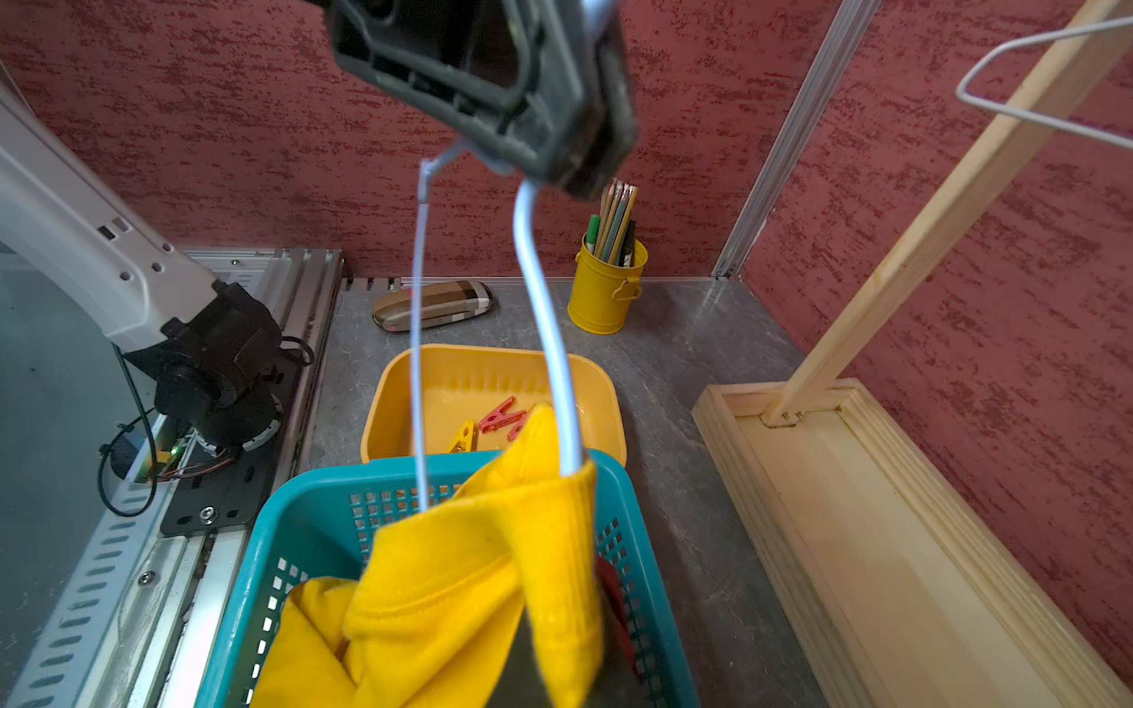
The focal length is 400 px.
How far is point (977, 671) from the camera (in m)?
0.361
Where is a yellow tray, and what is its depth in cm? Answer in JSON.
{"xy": [470, 377], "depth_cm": 46.6}
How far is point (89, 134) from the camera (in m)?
0.468
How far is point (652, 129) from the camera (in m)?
0.614
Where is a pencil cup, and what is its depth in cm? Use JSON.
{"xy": [608, 286], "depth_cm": 54.4}
